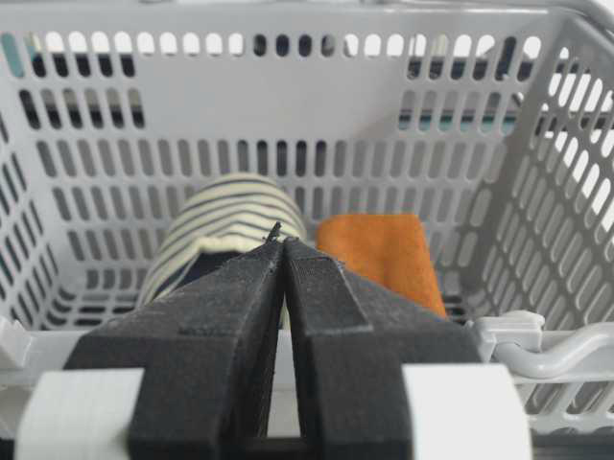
viewer distance to pixel 74,17: 35 cm
range to pixel 145,72: 38 cm
distance camera to pixel 273,101: 40 cm
camera-to-pixel 269,96 distance: 40 cm
